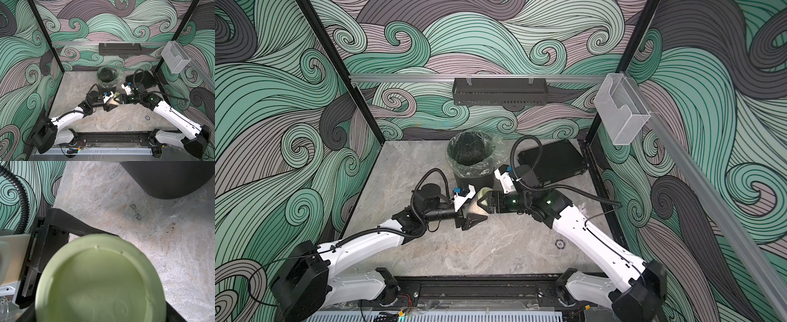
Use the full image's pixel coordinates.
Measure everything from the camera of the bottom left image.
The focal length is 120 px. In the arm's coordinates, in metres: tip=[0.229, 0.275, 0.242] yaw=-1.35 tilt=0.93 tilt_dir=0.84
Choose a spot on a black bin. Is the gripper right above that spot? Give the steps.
Black bin: pixel (181, 174)
Going straight down, the gripper lands at: (98, 298)
Error right in the picture ≈ 0.068 m
Error up in the picture ≈ 0.168 m
Picture right, in the arm's axes = (cos(yaw), sin(yaw)) = (cos(-1.35), sin(-1.35)) = (0.219, -0.976)
Picture up, in the arm's axes = (-sin(yaw), cos(yaw)) = (0.976, 0.219)
Move = error right × picture right + error up × picture up = 0.068 × (0.219, -0.976) + 0.168 × (0.976, 0.219) = (0.179, -0.030) m
New position = tip + move = (0.229, 0.275) + (0.179, -0.030) = (0.408, 0.245) m
Length of the move = √(0.179² + (-0.030)²) = 0.181 m
Lined up (within 0.02 m)? 0.181 ≥ 0.02, so no
